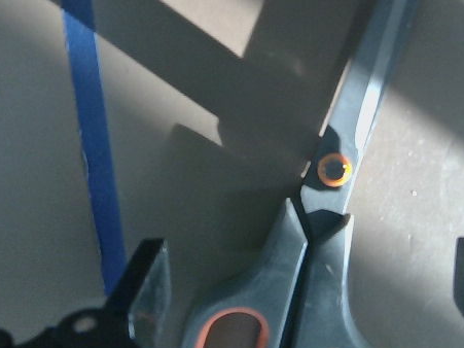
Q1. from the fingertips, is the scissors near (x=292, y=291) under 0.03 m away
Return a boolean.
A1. true

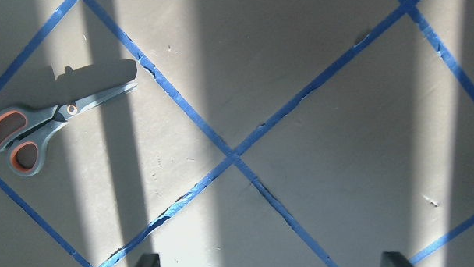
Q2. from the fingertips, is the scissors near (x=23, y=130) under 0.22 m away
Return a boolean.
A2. false

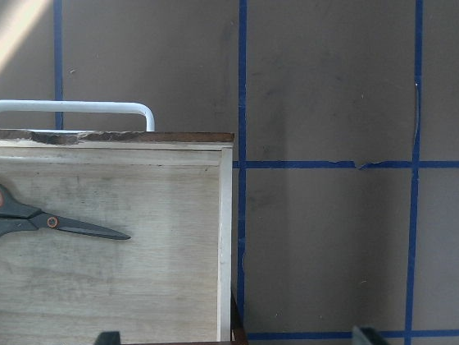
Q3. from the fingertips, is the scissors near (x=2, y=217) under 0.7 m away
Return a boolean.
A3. true

